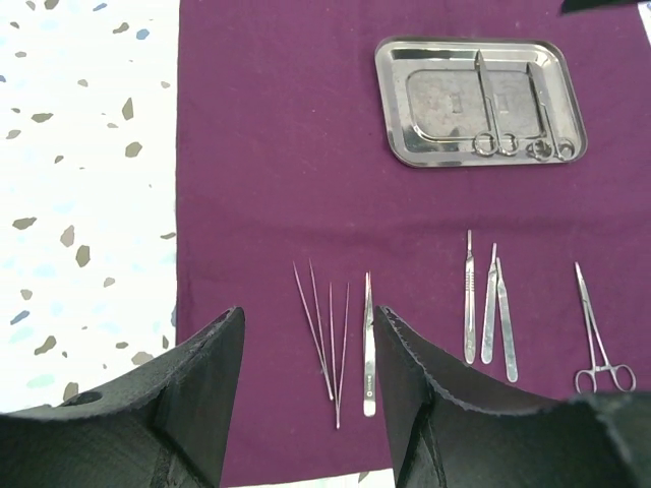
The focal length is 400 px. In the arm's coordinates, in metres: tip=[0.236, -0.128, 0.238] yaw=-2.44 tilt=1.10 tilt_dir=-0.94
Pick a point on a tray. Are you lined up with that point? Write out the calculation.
Tray: at (444, 86)
Spot straight below the gripper: (285, 336)
Offset right in the image: about 0.176 m
Offset up in the image: about 0.284 m
Image right, in the arm's axes = (cos(yaw), sin(yaw)) = (cos(-2.44), sin(-2.44)) = (-0.764, -0.645)
Image up, in the arm's axes = (-sin(yaw), cos(yaw)) = (0.645, -0.764)
Move = offset right * image right + offset up * image up = 0.176 * (-0.764, -0.645) + 0.284 * (0.645, -0.764) = (0.049, -0.330) m
New position = tip + move = (0.236, -0.128) + (0.049, -0.330) = (0.285, -0.458) m
Length of the move = sqrt(0.049^2 + (-0.330)^2) = 0.334 m
Lined up (within 0.02 m)? 0.334 >= 0.02, so no
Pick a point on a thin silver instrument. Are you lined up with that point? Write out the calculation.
Thin silver instrument: at (591, 324)
Spot straight below the gripper: (285, 336)
Offset right in the image: about 0.321 m
Offset up in the image: about 0.011 m
Image right, in the arm's axes = (cos(yaw), sin(yaw)) = (cos(-2.44), sin(-2.44)) = (-0.764, -0.645)
Image up, in the arm's axes = (-sin(yaw), cos(yaw)) = (0.645, -0.764)
Move = offset right * image right + offset up * image up = 0.321 * (-0.764, -0.645) + 0.011 * (0.645, -0.764) = (-0.238, -0.215) m
New position = tip + move = (0.236, -0.128) + (-0.238, -0.215) = (-0.002, -0.343) m
Length of the move = sqrt((-0.238)^2 + (-0.215)^2) = 0.321 m
Lined up (within 0.02 m)? 0.321 >= 0.02, so no
